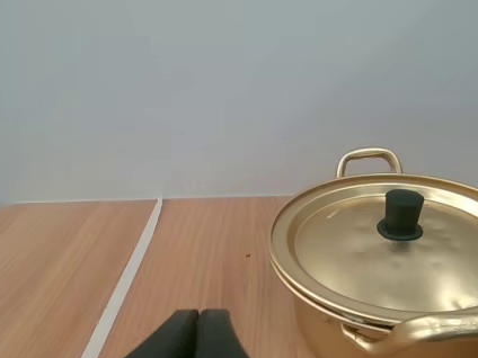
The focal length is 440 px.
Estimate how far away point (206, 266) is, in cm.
39.3
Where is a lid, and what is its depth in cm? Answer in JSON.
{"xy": [392, 248], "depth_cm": 26.4}
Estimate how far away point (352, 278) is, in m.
0.251
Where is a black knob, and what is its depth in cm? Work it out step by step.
Pixel: (399, 225)
Edge pixels: (399, 240), (401, 189)
Span in pixels = √((401 - 399)² + (240 - 189)²) = 51 px
Real span ≈ 3.1 cm
Depth = focal length · real span / span in pixels = 440 · 3.1 / 51 = 26.7 cm
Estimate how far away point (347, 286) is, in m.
0.248
